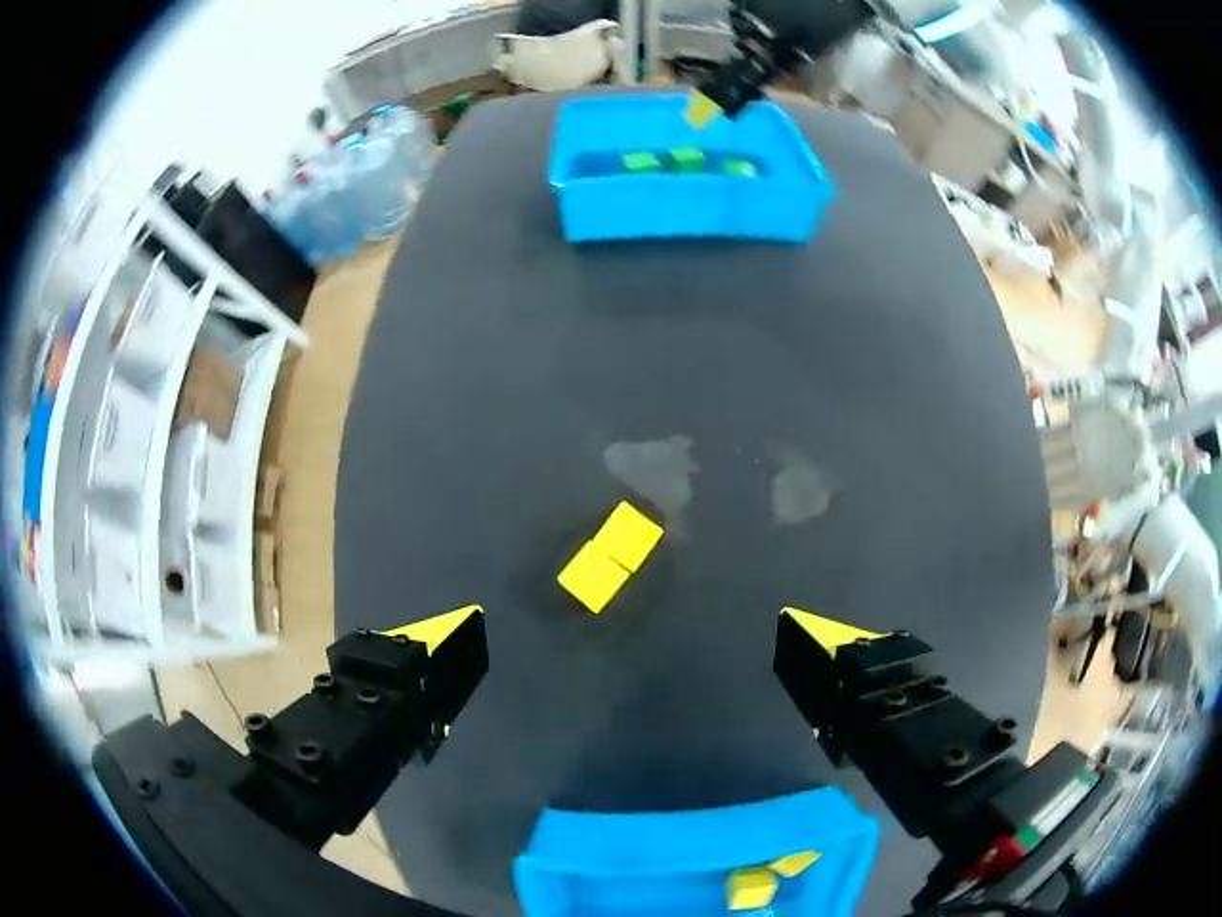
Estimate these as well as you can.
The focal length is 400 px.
Q1. Not the length, the width: how wide is the yellow cube at [592, 577]?
A1. 3.0 centimeters.

Q2. For my depth test, please say which of the yellow cube at [592, 577] and the green cube at [634, 161] is the farther object.
A2. The green cube.

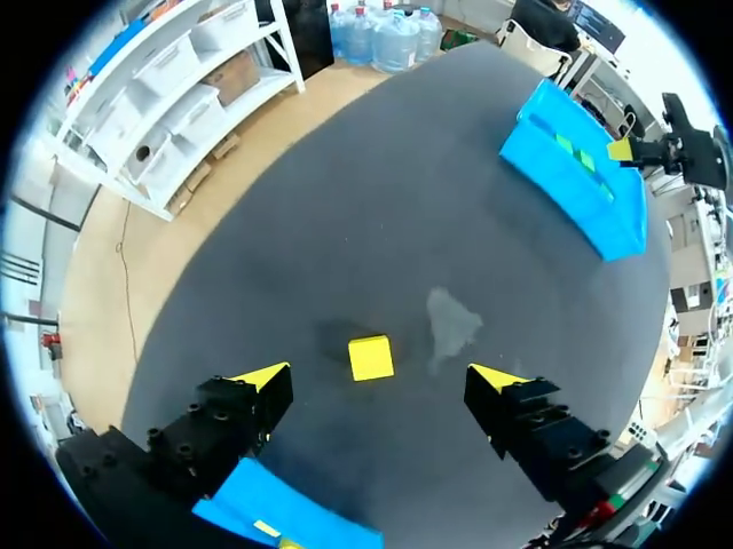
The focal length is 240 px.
Q3. Not the length, the width: how wide is the yellow block at [370, 353]?
A3. 3.0 centimeters.

